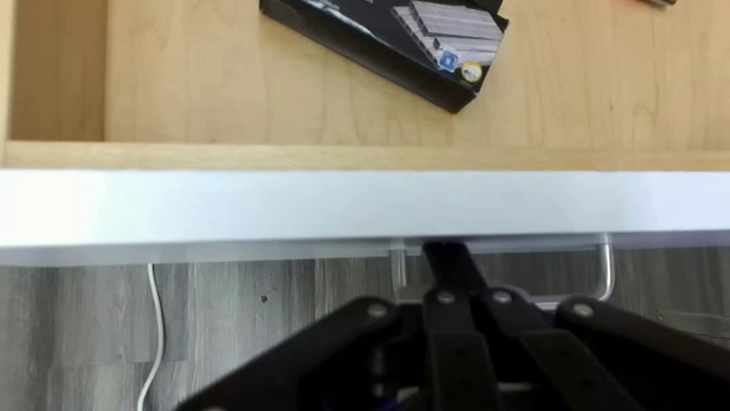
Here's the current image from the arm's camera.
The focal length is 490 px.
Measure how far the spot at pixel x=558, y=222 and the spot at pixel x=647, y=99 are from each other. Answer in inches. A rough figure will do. around 7 in
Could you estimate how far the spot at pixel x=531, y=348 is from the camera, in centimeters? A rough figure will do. around 10 cm
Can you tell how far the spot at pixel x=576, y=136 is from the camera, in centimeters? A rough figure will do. around 27 cm
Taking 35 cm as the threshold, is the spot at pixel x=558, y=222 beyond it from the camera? no
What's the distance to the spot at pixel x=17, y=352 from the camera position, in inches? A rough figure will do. around 32 in
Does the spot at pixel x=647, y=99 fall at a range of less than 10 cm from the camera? no
